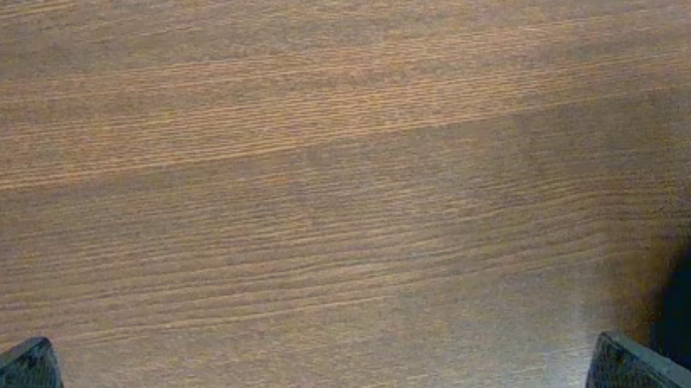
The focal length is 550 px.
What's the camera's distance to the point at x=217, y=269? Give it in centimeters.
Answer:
34.6cm
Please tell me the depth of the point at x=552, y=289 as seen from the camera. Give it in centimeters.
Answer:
36.5cm
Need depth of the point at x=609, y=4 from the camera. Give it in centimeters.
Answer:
38.8cm
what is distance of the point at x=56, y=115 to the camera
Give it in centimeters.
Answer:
34.5cm
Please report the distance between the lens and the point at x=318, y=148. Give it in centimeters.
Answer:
35.9cm
